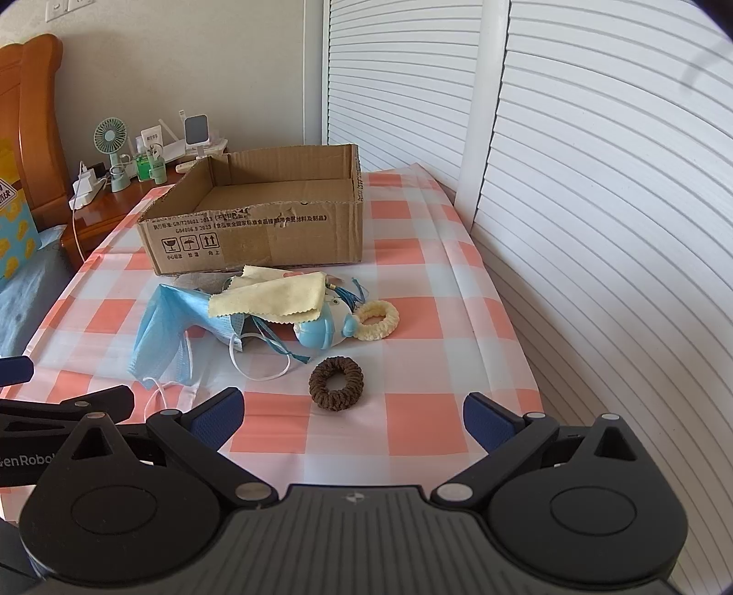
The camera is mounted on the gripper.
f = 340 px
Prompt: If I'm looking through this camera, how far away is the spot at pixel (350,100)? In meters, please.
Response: The spot at pixel (350,100) sits about 0.819 m away.

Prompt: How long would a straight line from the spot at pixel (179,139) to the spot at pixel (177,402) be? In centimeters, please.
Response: About 97.4 cm.

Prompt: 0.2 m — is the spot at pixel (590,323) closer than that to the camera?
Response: No

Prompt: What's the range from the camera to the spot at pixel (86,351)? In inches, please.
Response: About 10.7 in from the camera.

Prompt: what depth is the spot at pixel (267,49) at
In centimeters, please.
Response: It's roughly 80.5 cm from the lens.

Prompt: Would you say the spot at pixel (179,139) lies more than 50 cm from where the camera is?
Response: Yes

